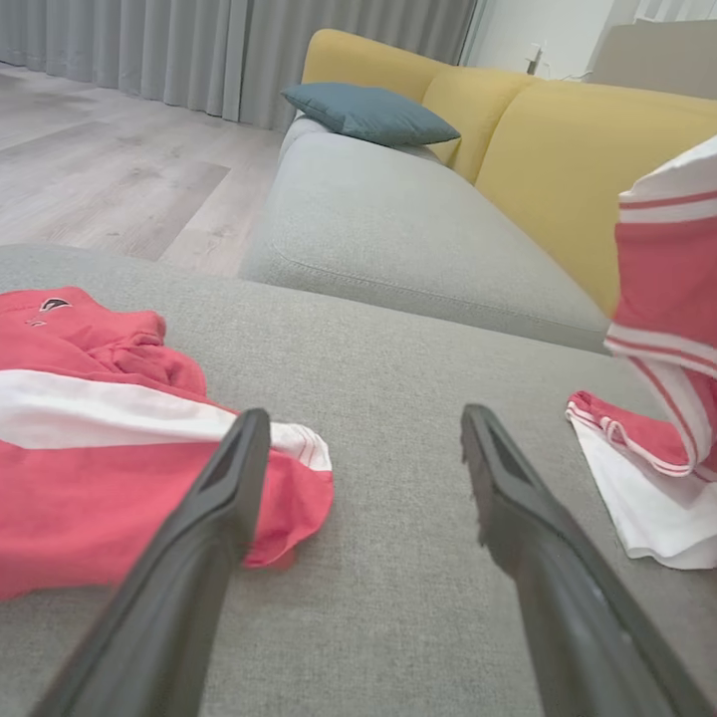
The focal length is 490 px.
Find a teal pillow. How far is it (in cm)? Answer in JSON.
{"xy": [368, 113], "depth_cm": 155.0}
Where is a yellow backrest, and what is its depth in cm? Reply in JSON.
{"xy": [586, 135], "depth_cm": 99.6}
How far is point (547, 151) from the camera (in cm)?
114.8
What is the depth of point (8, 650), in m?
0.159
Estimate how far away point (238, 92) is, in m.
3.225
